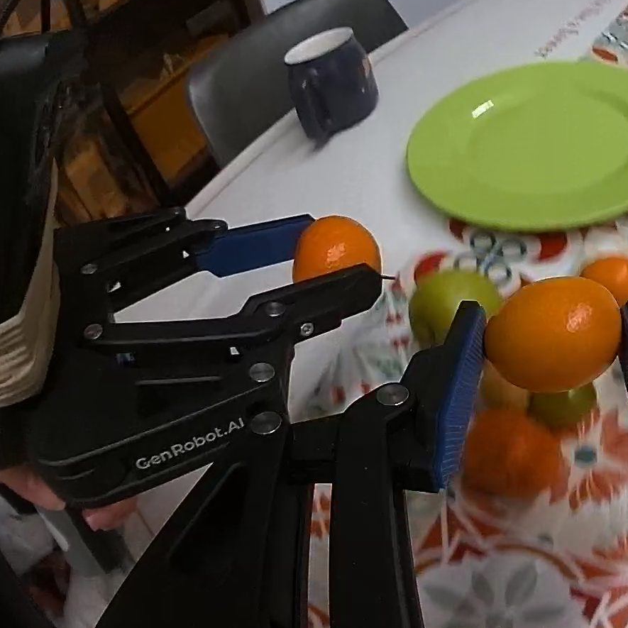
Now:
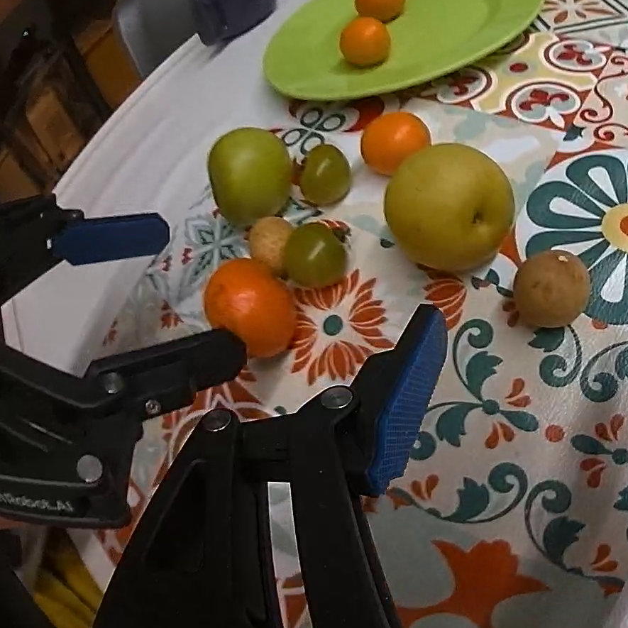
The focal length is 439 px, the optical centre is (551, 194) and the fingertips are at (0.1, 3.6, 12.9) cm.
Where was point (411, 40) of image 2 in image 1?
[568, 164]
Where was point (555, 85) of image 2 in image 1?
out of view
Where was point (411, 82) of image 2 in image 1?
[596, 215]
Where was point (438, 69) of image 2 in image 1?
[621, 203]
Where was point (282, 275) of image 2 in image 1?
[532, 416]
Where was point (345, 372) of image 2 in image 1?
[609, 493]
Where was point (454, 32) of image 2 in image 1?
[608, 157]
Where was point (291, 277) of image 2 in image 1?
[540, 417]
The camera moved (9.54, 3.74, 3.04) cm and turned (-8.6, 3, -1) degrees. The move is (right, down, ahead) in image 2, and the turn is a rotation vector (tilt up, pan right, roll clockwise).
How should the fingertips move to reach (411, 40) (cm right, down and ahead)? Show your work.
Same point in image 1: (568, 164)
Lens distortion: too large to triangulate
Depth ≈ 28.6 cm
Right of the camera ≈ -9.9 cm
Down from the camera ≈ -10.9 cm
From the fingertips = (right, down, depth) − fingertips = (-9.9, -10.9, 28.6) − (0.1, 3.6, 12.9) = (-10.0, -14.5, 15.7) cm
If I closed now, would that point be between the fingertips? no
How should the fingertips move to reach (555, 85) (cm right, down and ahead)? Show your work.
Same point in image 1: out of view, so can't triangulate
Depth ≈ 25.2 cm
Right of the camera ≈ 0.3 cm
Down from the camera ≈ -6.4 cm
From the fingertips = (right, down, depth) − fingertips = (0.3, -6.4, 25.2) − (0.1, 3.6, 12.9) = (0.2, -10.0, 12.3) cm
If I closed now, would that point be between the fingertips? no
